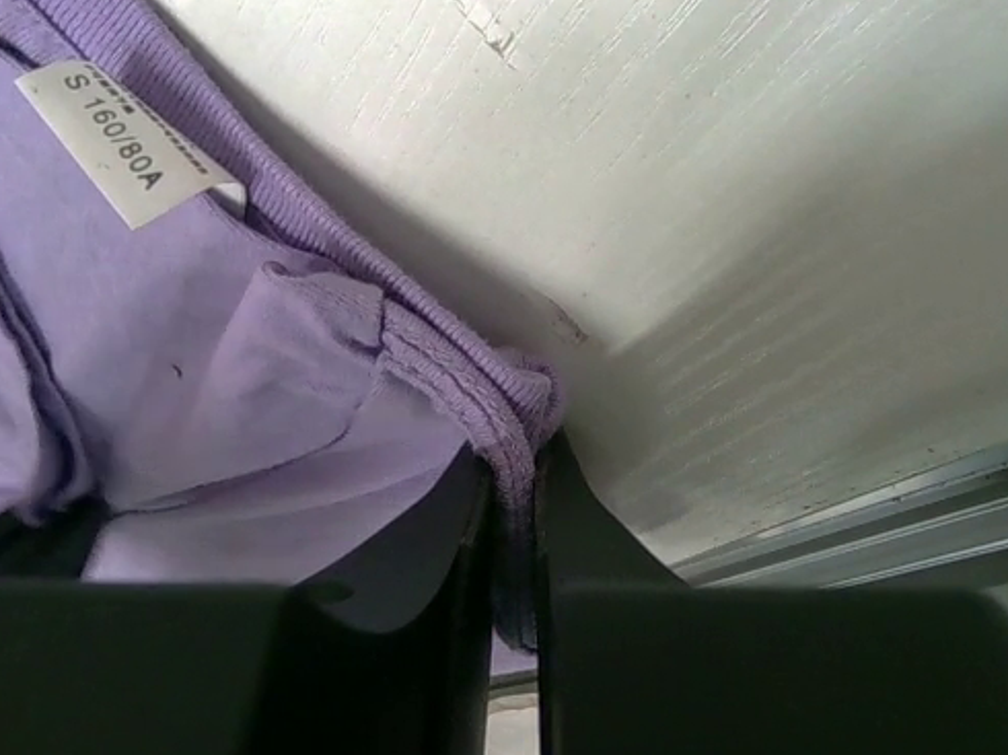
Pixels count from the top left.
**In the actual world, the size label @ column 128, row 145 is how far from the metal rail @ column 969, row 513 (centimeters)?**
A straight line from the size label @ column 128, row 145 to the metal rail @ column 969, row 513 would be 14 centimeters long.

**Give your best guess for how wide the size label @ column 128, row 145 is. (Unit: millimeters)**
The breadth of the size label @ column 128, row 145 is about 13 millimeters.

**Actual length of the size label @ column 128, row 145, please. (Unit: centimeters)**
The object referred to as the size label @ column 128, row 145 is roughly 3 centimeters long.

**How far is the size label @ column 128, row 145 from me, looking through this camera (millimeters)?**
In this image, the depth of the size label @ column 128, row 145 is roughly 112 millimeters.

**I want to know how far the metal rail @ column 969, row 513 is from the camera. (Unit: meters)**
The metal rail @ column 969, row 513 is at a depth of 0.13 meters.

